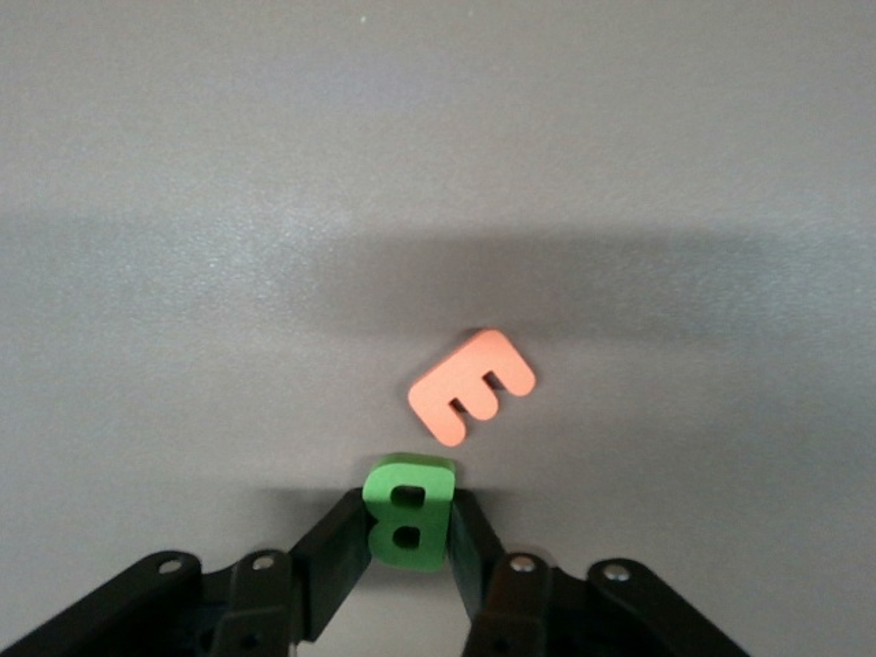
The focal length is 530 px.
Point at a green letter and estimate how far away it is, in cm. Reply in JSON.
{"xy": [408, 486], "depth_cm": 15.5}
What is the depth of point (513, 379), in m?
0.149
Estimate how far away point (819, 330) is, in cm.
15.2
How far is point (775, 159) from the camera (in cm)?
14.7
